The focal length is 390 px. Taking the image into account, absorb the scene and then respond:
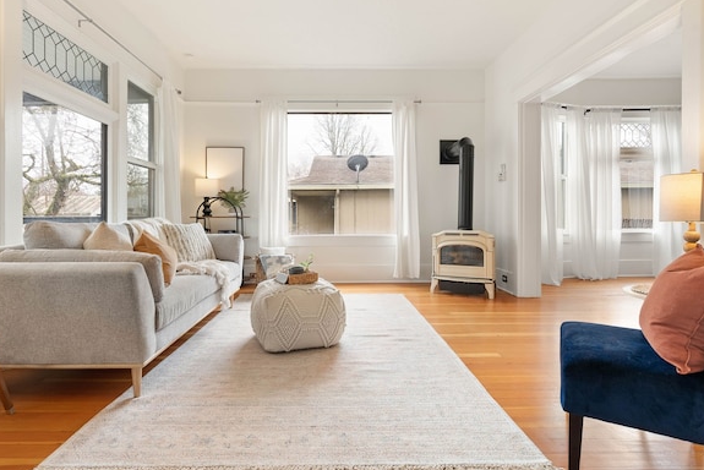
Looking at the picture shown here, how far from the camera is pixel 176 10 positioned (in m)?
3.68

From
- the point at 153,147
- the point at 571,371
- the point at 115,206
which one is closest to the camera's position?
the point at 571,371

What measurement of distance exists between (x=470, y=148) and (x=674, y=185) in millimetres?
2851

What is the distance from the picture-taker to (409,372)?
2336mm

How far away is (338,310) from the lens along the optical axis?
269 cm

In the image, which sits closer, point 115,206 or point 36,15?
point 36,15

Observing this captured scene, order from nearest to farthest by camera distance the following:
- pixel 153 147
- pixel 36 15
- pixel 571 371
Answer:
pixel 571 371 → pixel 36 15 → pixel 153 147

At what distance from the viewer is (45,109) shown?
2797mm

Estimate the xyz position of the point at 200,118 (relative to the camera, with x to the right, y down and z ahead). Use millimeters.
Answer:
(-2057, -1581, 5188)

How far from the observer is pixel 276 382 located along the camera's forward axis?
216cm

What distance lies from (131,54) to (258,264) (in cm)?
258

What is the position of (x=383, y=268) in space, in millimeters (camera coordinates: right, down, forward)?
(428, 458, 5398)

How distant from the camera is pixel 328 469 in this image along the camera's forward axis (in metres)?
1.44

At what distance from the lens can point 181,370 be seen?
2.32 metres

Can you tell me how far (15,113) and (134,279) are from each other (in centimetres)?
156

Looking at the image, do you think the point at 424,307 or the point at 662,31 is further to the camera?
the point at 424,307

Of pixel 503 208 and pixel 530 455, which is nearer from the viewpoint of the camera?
pixel 530 455

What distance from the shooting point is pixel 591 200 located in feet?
18.5

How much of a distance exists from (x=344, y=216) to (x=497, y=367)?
3.32 m

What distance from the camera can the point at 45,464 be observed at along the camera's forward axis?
1427 millimetres

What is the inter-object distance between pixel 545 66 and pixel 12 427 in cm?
471

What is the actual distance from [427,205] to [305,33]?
2.64m

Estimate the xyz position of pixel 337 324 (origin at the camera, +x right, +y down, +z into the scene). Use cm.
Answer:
(-11, 62, 271)
